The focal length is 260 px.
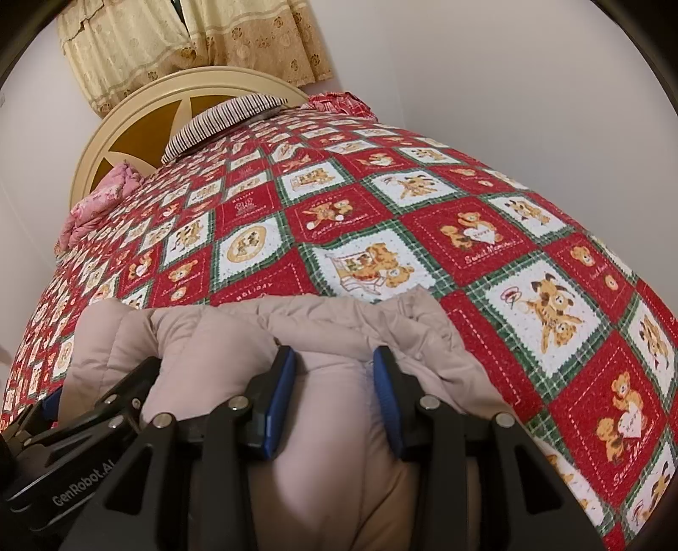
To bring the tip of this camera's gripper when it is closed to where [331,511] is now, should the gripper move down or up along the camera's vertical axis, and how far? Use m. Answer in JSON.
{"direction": "down", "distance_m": 0.029}

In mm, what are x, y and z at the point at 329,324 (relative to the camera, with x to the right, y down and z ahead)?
(-1, 18, 129)

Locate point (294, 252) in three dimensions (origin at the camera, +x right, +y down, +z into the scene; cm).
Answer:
(-3.1, -3.1, 21.7)

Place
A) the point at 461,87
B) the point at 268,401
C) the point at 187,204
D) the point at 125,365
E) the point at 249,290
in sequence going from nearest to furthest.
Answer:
the point at 268,401, the point at 125,365, the point at 249,290, the point at 187,204, the point at 461,87

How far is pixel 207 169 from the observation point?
1.964ft

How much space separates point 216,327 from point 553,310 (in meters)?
0.202

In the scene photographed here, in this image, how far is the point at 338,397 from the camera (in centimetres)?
9.3

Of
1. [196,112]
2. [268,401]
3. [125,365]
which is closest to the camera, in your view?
[268,401]

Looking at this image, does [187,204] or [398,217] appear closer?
[398,217]

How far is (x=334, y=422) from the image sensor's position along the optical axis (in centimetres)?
8.3

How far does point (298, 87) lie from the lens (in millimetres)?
1196

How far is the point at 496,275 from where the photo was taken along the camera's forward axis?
0.156 meters

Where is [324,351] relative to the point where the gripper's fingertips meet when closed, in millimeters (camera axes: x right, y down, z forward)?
(-4, -7, -11)

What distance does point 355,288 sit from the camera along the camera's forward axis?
17.2 centimetres

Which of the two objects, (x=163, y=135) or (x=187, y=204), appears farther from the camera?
(x=163, y=135)

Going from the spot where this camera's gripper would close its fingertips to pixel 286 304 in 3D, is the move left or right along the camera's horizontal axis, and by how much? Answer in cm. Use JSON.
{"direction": "left", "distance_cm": 2.6}

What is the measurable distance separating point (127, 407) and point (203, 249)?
0.243 meters

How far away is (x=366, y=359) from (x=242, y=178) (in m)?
0.444

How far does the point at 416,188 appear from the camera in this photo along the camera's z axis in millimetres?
256

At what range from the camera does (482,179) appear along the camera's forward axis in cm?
27.0

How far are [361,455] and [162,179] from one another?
109.8 centimetres

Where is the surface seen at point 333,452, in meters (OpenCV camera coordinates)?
(0.001, 0.053, 0.072)

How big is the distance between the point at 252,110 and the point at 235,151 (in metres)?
0.514

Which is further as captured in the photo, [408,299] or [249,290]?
[249,290]

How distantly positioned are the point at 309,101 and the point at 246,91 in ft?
1.237

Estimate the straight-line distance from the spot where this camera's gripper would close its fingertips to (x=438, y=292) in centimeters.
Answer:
8.3

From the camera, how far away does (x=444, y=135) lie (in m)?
1.222
